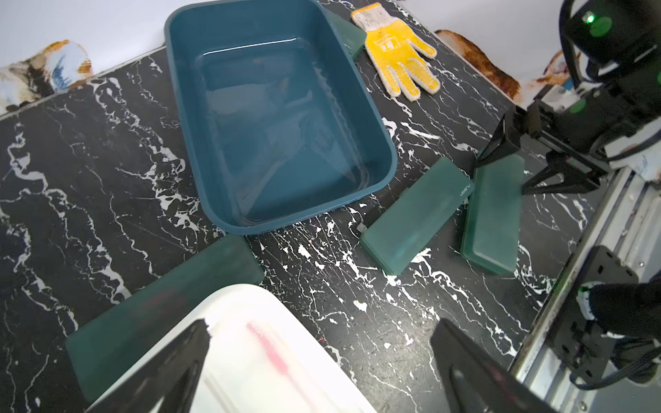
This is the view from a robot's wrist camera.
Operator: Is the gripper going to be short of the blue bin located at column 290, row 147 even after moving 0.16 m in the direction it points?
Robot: yes
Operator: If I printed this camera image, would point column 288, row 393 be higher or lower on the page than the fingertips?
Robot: lower
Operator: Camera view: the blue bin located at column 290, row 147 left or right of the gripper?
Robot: left
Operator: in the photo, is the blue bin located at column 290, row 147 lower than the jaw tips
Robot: no
